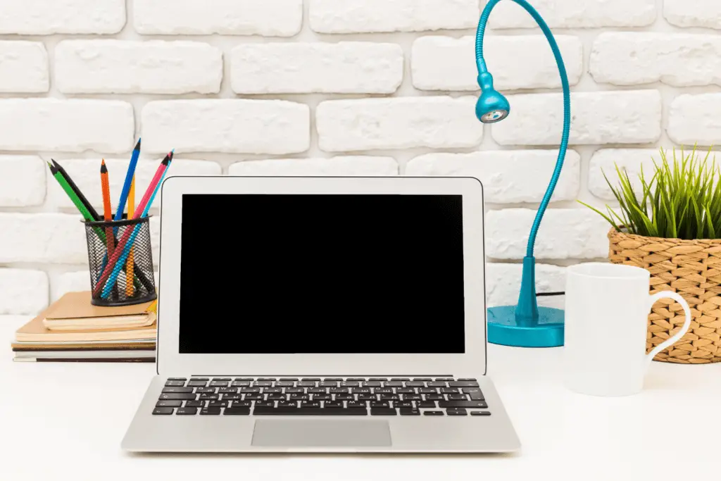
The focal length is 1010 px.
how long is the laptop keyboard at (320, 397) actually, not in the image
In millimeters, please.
approx. 279 mm

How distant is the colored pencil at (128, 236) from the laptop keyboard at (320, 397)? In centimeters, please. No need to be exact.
approx. 29 cm

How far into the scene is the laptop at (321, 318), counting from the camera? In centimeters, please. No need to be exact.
approx. 94 cm

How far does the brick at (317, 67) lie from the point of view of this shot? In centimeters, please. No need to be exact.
approx. 111 cm

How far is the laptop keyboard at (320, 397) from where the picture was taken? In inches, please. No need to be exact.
approx. 34 in

